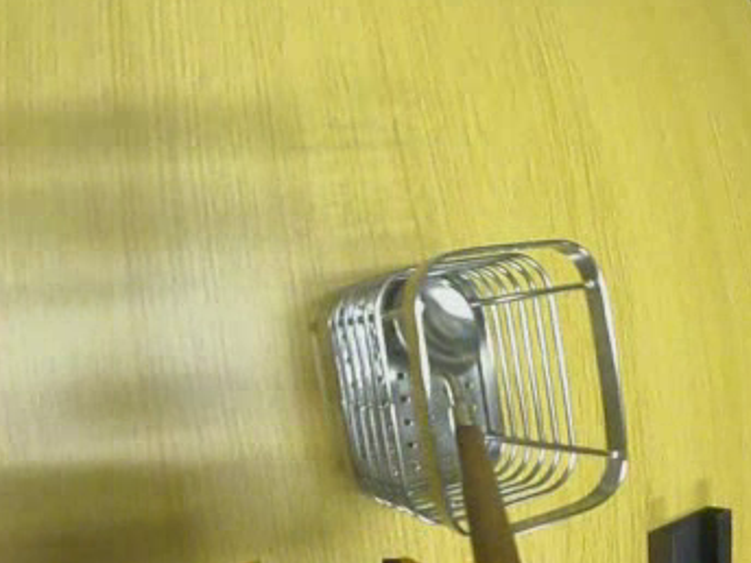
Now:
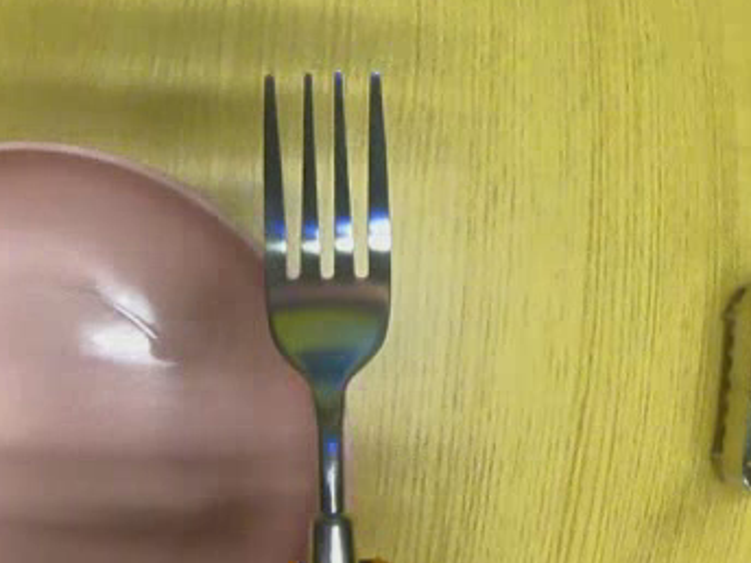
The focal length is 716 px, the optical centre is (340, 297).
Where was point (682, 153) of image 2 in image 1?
[231, 173]
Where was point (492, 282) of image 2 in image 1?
[33, 343]
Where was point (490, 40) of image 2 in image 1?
[5, 113]
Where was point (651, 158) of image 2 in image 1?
[192, 186]
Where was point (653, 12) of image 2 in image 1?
[190, 35]
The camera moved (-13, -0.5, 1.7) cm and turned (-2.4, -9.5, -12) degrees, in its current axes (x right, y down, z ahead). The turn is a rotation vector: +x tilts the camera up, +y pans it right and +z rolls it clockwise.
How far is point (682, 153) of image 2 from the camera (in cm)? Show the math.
In image 1: (231, 173)
Lens distortion: too large to triangulate
Depth ~ 27.9 cm
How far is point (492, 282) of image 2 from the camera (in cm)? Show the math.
In image 1: (33, 343)
Lens distortion: too large to triangulate
Depth ~ 25.7 cm
